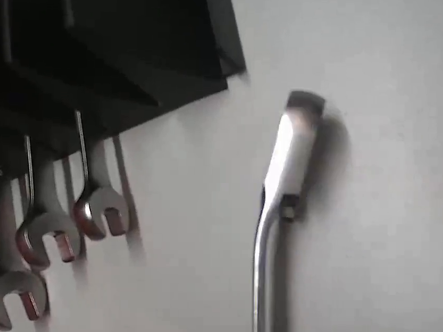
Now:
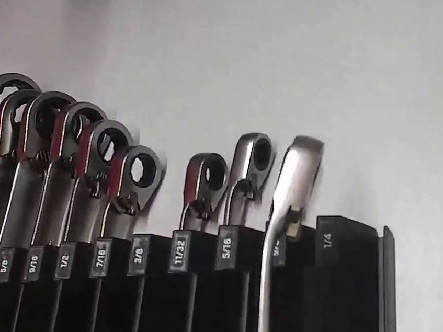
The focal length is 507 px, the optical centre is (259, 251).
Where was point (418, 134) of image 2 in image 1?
out of view
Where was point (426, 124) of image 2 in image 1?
out of view
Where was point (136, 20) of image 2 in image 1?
out of view
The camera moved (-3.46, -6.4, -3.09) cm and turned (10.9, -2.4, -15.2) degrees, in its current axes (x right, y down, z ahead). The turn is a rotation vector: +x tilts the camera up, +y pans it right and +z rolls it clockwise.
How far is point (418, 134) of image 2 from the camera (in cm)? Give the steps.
Same point in image 1: out of view, so can't triangulate
Estimated depth ≈ 19.1 cm
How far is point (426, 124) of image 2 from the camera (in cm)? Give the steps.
Same point in image 1: out of view, so can't triangulate
Estimated depth ≈ 19.1 cm
